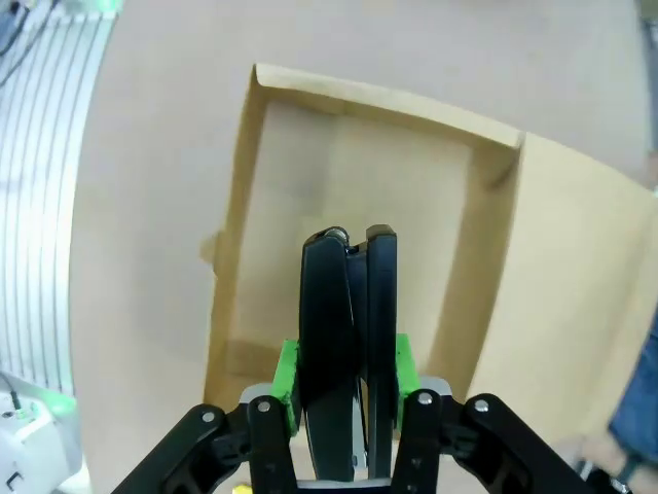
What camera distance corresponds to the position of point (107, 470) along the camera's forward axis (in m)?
0.324

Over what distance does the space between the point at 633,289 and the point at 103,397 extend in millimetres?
517

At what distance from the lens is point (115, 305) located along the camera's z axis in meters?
0.305

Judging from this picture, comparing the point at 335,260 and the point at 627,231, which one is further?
the point at 627,231

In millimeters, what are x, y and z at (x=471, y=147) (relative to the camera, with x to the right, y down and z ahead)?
(126, -96, 304)

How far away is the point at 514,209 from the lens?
22.7 cm

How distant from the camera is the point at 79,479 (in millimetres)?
450

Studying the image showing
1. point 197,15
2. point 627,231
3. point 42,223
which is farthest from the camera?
point 42,223

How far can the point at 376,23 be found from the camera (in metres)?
0.290

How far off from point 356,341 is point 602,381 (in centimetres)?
28.5

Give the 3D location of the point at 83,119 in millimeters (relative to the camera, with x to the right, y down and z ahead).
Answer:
(-339, -187, 410)

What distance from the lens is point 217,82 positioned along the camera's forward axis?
0.950 ft

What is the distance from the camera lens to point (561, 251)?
0.762ft

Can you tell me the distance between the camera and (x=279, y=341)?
315 millimetres

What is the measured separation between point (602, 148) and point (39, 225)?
0.728m

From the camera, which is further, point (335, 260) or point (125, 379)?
point (125, 379)

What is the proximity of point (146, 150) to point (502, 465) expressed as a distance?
13.07 inches

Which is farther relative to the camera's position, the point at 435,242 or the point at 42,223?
the point at 42,223

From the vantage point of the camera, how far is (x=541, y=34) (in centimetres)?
29.7

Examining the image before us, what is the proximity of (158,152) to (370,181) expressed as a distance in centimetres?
18.6

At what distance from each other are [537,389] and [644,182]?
0.962 feet

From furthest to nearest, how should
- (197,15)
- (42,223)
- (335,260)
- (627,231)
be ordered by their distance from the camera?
(42,223), (197,15), (627,231), (335,260)

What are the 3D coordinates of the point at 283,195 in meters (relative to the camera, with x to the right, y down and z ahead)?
(-0.038, -0.050, 0.303)
